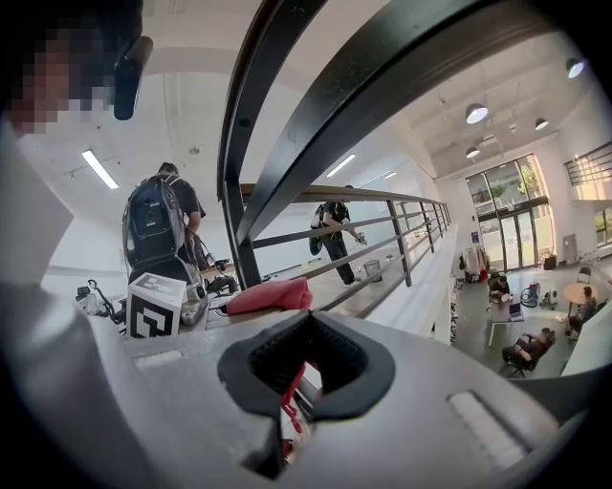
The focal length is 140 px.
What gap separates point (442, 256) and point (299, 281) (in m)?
2.329

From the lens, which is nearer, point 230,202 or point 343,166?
point 230,202

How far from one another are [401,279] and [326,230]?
0.850m

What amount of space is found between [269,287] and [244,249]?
0.592 feet

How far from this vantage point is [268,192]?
0.125m

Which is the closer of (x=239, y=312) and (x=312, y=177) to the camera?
(x=312, y=177)

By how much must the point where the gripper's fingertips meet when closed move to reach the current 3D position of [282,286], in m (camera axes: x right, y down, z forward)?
(-0.031, 0.007, 0.081)

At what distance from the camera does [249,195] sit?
514 millimetres

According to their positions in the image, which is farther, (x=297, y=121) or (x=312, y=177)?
(x=312, y=177)

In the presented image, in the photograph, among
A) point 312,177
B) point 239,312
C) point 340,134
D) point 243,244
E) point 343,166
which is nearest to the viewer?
point 340,134

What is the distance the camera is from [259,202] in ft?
0.489

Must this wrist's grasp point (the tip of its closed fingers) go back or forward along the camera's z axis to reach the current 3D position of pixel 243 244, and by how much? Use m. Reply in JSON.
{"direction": "forward", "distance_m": 0.219}

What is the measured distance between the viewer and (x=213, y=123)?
1609 millimetres

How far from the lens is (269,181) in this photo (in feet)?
0.389

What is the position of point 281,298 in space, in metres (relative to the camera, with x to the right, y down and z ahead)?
(-0.038, 0.075, 0.180)

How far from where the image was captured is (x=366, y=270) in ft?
6.251

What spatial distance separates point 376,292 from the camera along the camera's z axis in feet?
5.208

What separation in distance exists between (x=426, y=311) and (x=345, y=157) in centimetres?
382.9

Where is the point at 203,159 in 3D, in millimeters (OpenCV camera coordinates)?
(-2101, -1611, 2211)

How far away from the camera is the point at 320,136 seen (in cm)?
6.5

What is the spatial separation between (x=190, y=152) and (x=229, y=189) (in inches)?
115.58

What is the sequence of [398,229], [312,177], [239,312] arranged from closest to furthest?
[312,177] → [239,312] → [398,229]

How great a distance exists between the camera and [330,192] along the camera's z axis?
2.392ft

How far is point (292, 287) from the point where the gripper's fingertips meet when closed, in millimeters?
82

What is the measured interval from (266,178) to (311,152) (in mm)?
59

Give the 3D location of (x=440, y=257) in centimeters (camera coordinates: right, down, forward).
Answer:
(179.5, 22.4, 160.2)

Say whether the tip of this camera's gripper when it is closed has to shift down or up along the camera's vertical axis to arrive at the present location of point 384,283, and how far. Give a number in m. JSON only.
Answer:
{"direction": "down", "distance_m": 0.502}
